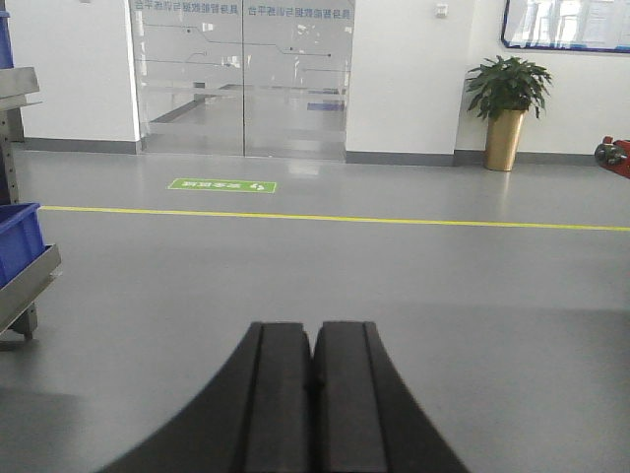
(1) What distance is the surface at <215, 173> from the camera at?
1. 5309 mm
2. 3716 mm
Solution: 2.
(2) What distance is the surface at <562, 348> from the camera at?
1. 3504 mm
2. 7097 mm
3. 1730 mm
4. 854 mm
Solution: 3.
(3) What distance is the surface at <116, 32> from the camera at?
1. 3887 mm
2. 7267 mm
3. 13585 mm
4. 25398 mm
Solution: 1.
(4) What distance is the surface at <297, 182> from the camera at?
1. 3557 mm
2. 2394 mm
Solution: 1.
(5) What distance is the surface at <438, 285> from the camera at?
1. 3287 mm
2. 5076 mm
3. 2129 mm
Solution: 3.
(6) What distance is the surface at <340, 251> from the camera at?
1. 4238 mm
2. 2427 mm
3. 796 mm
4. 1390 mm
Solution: 2.
